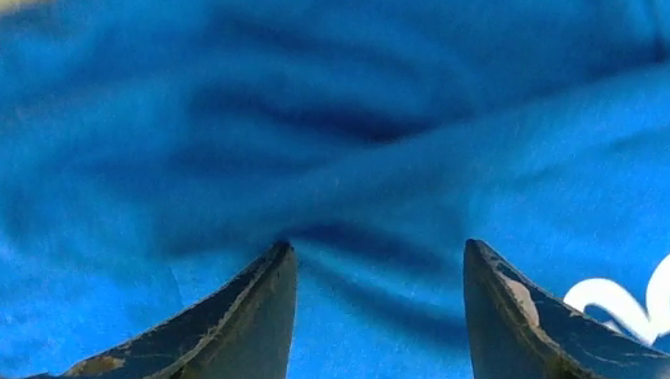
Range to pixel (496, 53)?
It's about 13.0 centimetres away.

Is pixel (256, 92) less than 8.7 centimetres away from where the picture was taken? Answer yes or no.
No.

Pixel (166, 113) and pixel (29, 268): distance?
Close to 5.1 centimetres.

